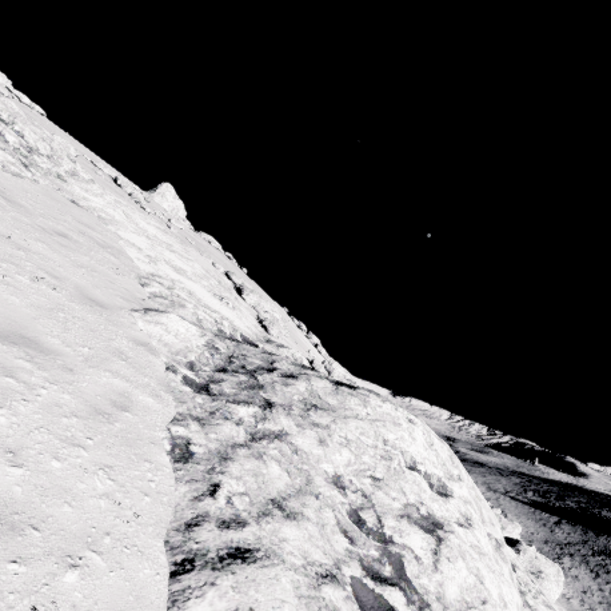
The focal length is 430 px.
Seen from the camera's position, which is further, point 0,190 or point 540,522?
point 540,522

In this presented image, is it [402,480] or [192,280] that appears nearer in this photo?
[402,480]

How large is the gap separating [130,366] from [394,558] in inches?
187

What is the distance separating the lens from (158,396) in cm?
623

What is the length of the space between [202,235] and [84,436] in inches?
1110

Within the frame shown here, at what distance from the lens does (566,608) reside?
31.4 meters

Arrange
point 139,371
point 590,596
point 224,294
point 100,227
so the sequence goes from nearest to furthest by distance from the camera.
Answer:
point 139,371 < point 100,227 < point 224,294 < point 590,596

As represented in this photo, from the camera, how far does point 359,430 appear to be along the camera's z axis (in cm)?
776

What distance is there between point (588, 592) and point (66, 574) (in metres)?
51.2

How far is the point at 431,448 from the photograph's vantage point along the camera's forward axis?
8.71 meters

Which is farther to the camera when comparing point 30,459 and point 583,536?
point 583,536

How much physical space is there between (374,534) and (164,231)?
15.9 meters

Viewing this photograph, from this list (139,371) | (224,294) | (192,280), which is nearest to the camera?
(139,371)

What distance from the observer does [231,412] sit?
665 cm

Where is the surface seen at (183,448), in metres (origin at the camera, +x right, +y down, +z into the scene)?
(-1.54, 1.84, 5.33)

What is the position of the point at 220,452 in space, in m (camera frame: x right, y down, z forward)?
(-1.12, 1.98, 5.56)

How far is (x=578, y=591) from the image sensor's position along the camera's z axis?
36574 millimetres

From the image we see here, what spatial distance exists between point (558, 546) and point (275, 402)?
56983mm

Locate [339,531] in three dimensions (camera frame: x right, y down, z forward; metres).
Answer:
(0.46, 3.09, 5.51)

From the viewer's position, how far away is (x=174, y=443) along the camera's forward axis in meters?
5.36

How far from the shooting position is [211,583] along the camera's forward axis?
3.61 m

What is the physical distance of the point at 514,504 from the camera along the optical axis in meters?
59.1

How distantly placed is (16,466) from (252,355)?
5995 mm
